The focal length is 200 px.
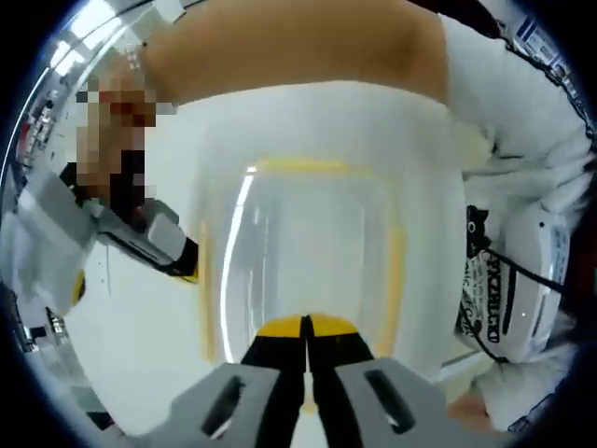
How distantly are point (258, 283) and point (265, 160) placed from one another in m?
0.14

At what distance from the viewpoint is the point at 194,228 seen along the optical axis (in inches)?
8.44

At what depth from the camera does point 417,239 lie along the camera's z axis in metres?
0.20

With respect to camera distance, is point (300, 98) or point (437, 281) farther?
point (300, 98)

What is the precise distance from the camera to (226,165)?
0.722ft

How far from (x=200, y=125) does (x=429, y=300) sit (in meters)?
0.38

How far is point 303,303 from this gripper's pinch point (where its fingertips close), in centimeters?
8.2

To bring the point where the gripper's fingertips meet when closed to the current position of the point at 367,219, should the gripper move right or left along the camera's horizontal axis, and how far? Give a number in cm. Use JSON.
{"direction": "right", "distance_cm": 7.2}

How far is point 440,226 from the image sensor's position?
19.8cm

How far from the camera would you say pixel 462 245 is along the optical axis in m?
0.19

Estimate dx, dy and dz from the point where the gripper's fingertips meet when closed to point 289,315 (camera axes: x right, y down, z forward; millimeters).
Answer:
(-13, 49, 74)

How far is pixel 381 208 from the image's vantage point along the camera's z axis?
0.20m

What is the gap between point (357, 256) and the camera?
20.1 cm

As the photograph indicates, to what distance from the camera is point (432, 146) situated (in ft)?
0.69

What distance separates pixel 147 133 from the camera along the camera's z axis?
0.783 feet

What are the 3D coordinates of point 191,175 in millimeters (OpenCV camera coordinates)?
(-146, -63, 222)

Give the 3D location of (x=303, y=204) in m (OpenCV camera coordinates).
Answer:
(0.000, -0.020, 0.210)

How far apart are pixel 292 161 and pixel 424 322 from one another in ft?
0.83

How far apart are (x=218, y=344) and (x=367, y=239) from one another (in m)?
0.22

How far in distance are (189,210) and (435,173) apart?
31.4 cm

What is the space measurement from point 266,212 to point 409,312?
202mm

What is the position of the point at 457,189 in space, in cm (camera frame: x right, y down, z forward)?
(20.5, -4.5, 20.1)

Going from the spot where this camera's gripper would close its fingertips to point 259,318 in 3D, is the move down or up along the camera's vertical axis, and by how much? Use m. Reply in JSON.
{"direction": "down", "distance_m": 0.057}
